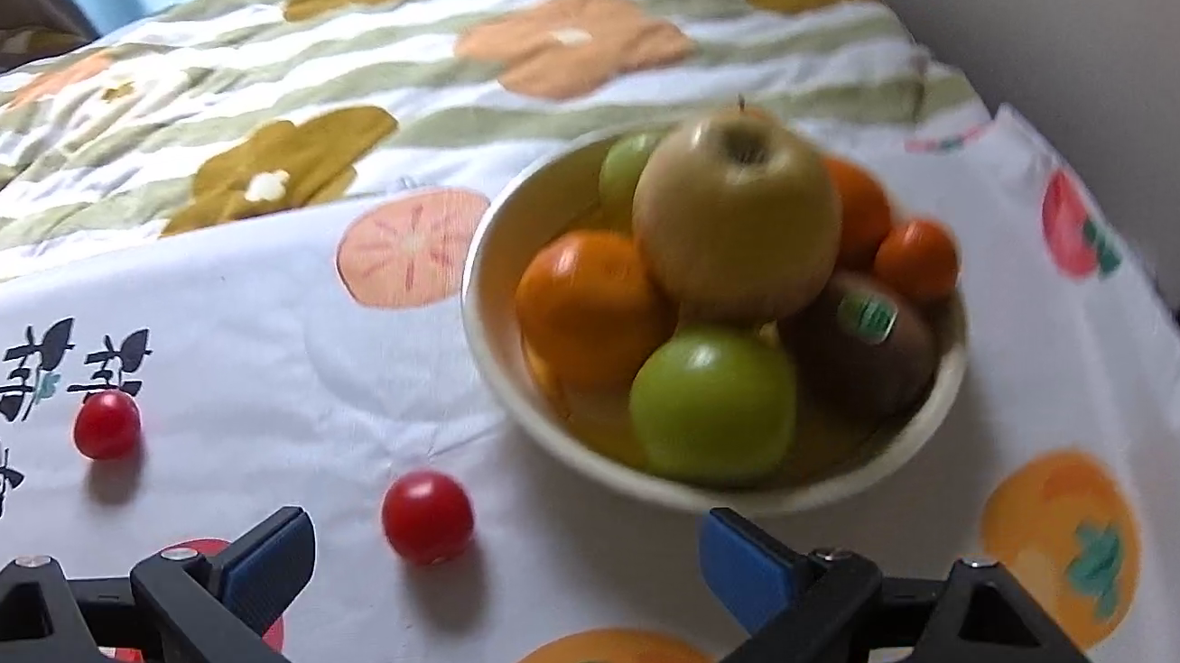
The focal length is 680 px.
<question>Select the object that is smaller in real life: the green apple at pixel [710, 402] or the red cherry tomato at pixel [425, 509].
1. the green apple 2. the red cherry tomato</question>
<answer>2</answer>
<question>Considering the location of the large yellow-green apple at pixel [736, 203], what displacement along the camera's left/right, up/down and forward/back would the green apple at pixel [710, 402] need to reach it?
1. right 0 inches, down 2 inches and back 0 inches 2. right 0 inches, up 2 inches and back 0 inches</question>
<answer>2</answer>
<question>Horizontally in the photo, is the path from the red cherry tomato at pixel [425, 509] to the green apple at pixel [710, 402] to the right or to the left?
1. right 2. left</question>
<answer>1</answer>
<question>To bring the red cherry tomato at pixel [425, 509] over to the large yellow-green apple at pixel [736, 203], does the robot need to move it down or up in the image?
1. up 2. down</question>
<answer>1</answer>
